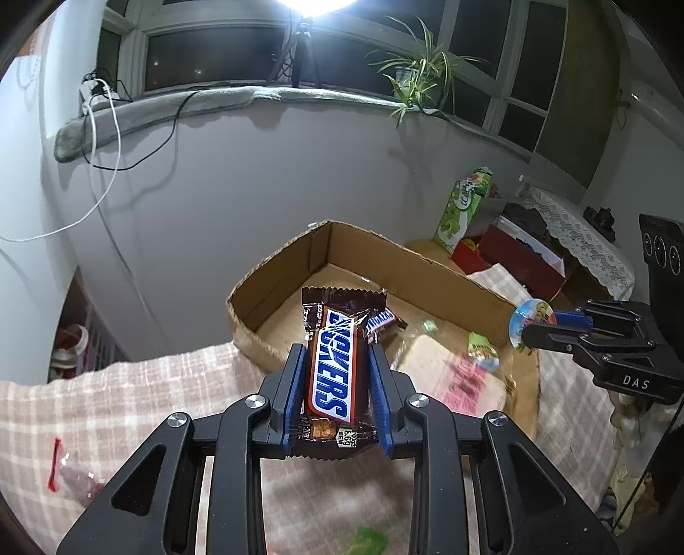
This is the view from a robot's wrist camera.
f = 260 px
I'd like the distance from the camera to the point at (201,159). 42 cm
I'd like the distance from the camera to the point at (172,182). 42 cm
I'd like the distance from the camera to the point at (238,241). 58 cm
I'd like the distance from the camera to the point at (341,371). 10 cm
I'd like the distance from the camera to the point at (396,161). 62 cm
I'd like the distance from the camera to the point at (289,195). 56 cm
